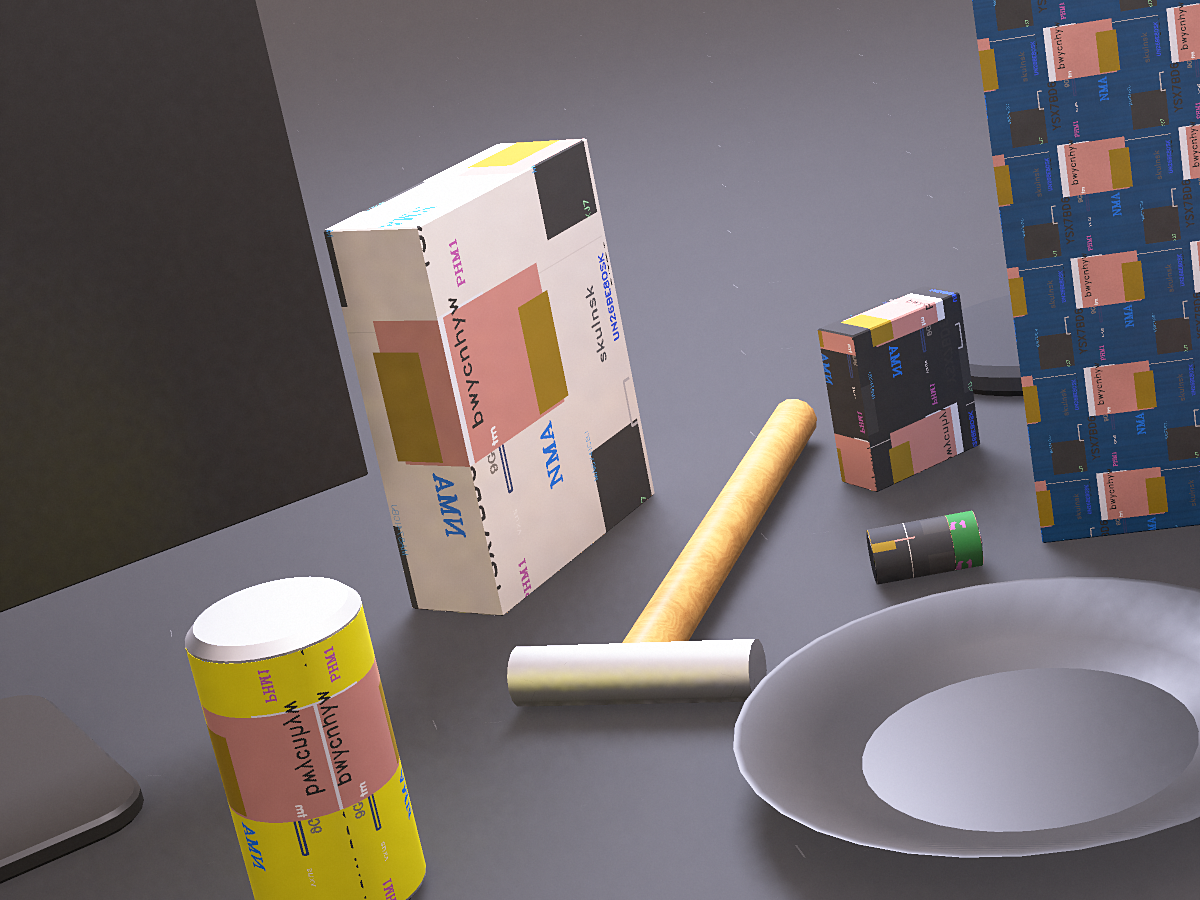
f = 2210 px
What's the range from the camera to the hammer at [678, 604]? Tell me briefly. Estimated at 99.2 cm.
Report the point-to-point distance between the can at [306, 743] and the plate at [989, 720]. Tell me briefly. ~27.4 cm
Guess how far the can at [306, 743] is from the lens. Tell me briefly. It's 79.3 cm away.
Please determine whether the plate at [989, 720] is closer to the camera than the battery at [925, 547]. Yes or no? yes
